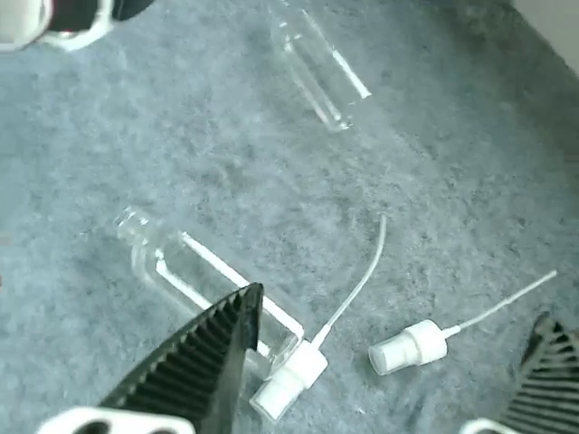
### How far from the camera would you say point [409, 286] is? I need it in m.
Close to 0.259 metres.

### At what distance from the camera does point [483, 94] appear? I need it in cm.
It's about 34.2 centimetres away.

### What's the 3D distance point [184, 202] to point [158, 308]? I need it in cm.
Best guess: 6.2 centimetres.

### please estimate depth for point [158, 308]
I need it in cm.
Close to 21.8 centimetres.

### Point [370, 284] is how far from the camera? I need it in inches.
Close to 10.0 inches.

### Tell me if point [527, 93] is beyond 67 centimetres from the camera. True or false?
False

